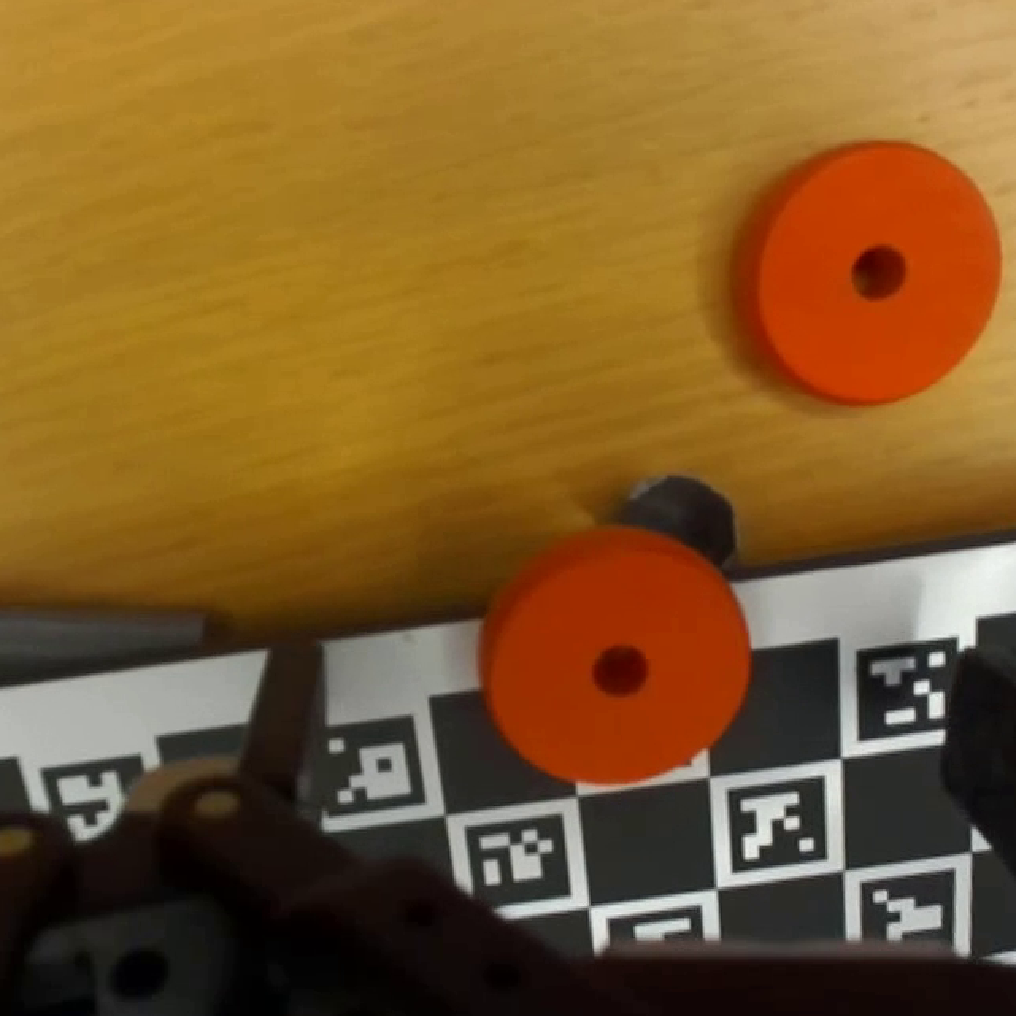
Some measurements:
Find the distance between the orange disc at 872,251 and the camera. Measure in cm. It's 17.0 cm away.
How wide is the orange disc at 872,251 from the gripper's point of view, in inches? roughly 1.5 in
